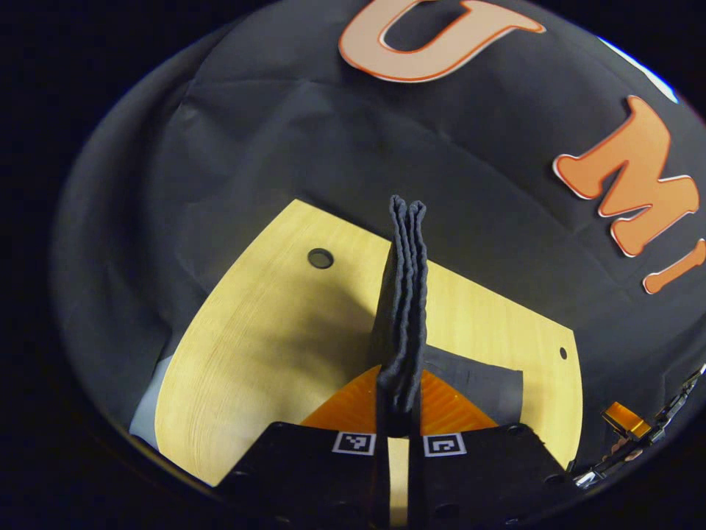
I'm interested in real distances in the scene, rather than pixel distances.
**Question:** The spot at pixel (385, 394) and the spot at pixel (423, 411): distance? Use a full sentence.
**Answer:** The real-world distance between the spot at pixel (385, 394) and the spot at pixel (423, 411) is approximately 2.4cm.

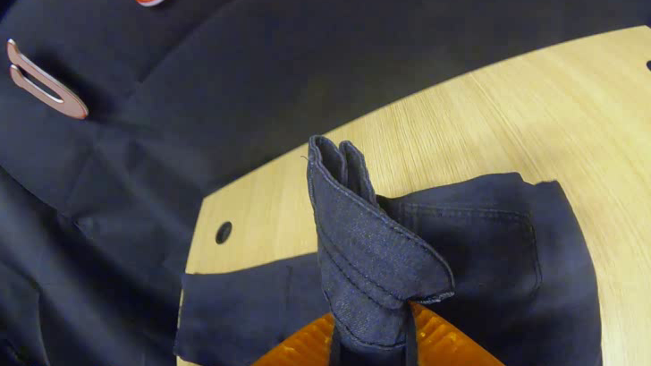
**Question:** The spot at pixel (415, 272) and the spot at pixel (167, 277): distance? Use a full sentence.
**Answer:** The real-world distance between the spot at pixel (415, 272) and the spot at pixel (167, 277) is approximately 82.6cm.

